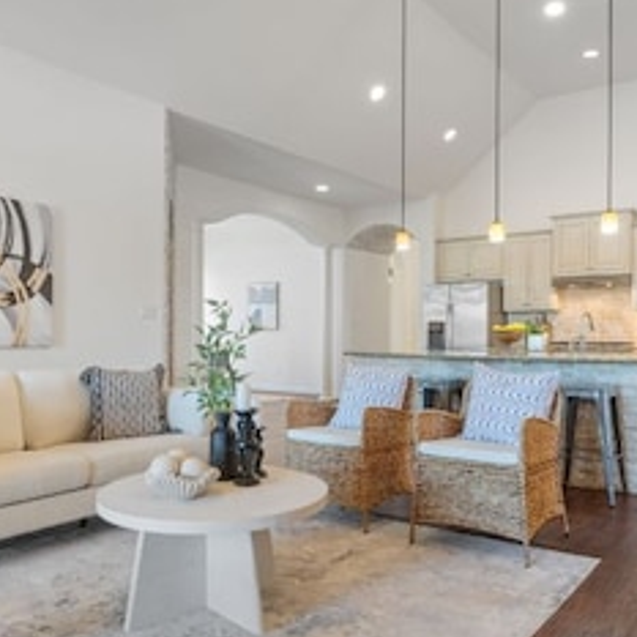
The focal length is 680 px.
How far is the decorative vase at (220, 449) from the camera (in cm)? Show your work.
Endpoints: (222, 411), (222, 480)
Actual size: about 28.5 cm
Size in pixels = 480 - 411 = 69 px
Distance = focal length * actual size / size in pixels = 680 * 28.5 / 69 = 280.9 cm
